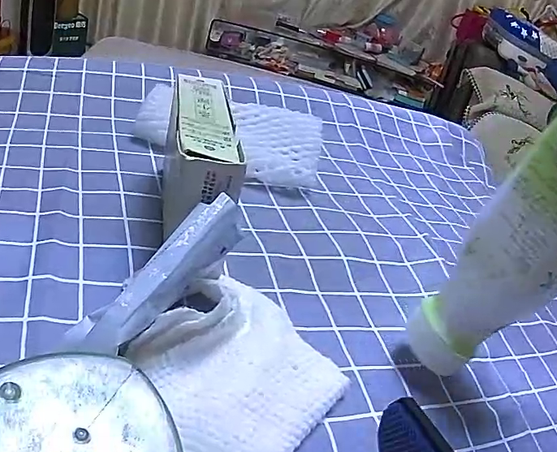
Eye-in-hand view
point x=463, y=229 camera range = 40.7 cm
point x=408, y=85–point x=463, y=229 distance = 239.3 cm
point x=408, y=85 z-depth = 260.1 cm
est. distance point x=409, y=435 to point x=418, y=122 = 48.3 cm
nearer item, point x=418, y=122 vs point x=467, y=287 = Point x=467, y=287
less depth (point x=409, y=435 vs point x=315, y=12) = Point x=409, y=435
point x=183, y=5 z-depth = 262.5 cm
